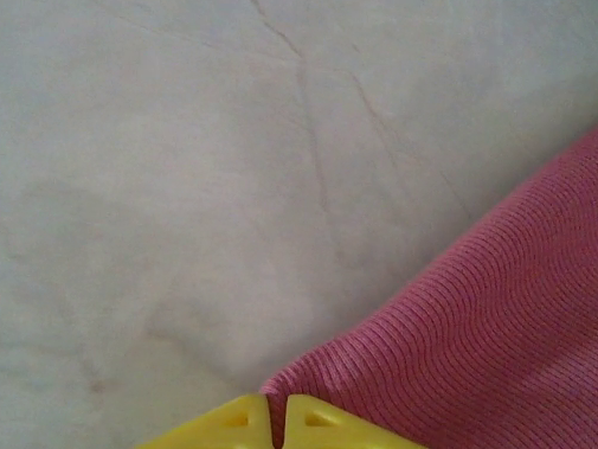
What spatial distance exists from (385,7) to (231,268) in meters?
0.095

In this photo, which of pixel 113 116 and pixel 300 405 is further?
pixel 113 116

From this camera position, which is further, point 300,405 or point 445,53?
point 445,53

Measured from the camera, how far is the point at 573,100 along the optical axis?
161 millimetres

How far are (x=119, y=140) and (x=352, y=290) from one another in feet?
0.234

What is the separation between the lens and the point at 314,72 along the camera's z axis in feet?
0.446

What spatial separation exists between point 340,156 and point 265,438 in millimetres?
82

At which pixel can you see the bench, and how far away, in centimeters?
(134,139), 11.7 centimeters

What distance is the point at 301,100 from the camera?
133mm

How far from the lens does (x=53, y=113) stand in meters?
0.113

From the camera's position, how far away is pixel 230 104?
4.98 inches

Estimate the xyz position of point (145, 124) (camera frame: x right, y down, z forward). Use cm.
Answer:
(-4.0, -2.6, 11.9)

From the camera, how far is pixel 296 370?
0.102 m

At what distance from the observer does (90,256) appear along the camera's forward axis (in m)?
0.107

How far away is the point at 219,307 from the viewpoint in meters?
0.112

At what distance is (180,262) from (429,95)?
90 millimetres

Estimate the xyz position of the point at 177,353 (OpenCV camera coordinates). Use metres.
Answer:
(-0.029, 0.030, 0.107)

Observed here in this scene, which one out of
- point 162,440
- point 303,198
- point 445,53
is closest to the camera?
point 162,440
